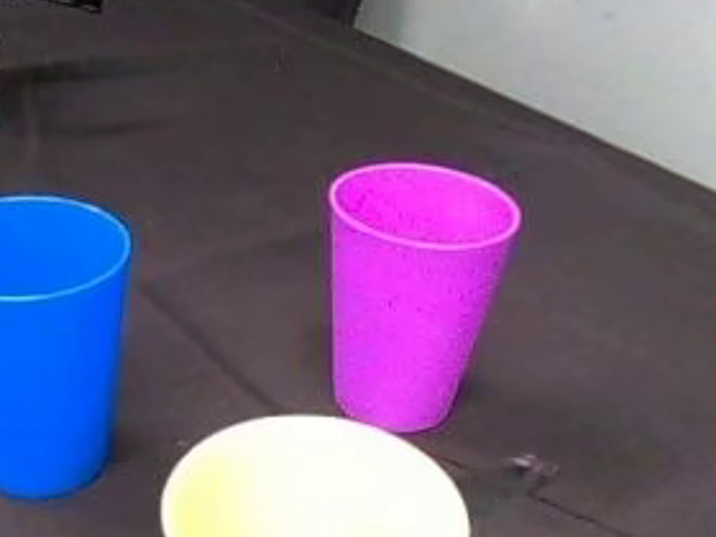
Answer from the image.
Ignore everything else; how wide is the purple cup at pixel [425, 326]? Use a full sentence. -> Measured across, the purple cup at pixel [425, 326] comes to 0.053 meters.
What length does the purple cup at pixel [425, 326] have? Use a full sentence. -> The maximum extent of the purple cup at pixel [425, 326] is roughly 0.095 meters.
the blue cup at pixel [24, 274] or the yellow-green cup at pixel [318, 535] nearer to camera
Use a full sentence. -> Between the blue cup at pixel [24, 274] and the yellow-green cup at pixel [318, 535], the one more in the foreground is the yellow-green cup.
